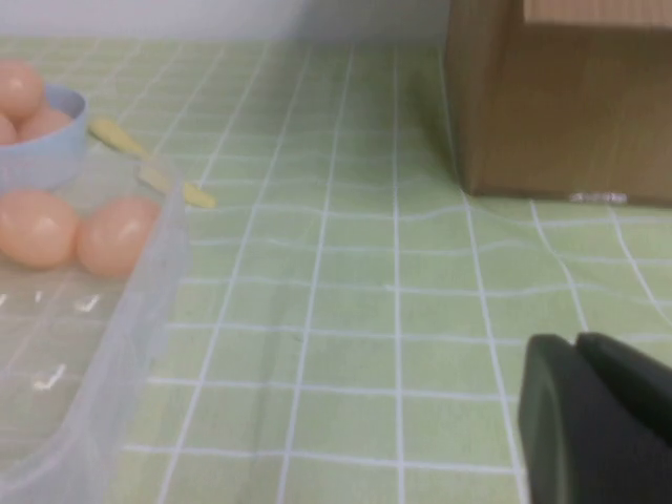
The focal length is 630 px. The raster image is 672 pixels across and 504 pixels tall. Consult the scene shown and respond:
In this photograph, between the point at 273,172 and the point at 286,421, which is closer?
the point at 286,421

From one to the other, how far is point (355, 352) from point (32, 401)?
153 mm

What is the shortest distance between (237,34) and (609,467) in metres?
0.712

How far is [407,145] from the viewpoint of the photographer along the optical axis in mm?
499

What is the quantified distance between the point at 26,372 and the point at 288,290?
0.138 metres

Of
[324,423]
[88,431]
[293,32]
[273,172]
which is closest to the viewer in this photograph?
[88,431]

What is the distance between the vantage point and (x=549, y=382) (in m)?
0.100

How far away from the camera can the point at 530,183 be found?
0.423 meters

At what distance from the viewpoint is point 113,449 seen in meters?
0.271

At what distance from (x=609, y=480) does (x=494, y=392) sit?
23.9 centimetres

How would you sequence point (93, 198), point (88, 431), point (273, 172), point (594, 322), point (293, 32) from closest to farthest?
1. point (88, 431)
2. point (594, 322)
3. point (93, 198)
4. point (273, 172)
5. point (293, 32)

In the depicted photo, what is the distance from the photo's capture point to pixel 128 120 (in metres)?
0.545

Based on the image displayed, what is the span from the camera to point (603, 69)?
1.198 ft

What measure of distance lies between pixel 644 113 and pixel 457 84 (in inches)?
6.38

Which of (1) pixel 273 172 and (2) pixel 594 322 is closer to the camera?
(2) pixel 594 322

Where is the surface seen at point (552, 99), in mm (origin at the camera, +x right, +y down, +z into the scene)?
(135, -96, 382)

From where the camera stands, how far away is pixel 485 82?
0.388 m

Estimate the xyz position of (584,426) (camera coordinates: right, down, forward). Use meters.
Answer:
(0.032, 0.021, 0.081)

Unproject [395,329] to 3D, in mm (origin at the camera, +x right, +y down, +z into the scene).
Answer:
(36, 37, 333)

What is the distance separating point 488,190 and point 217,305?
0.664 feet

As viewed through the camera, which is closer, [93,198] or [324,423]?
[324,423]

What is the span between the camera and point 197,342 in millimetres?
327

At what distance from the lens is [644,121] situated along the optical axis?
382mm
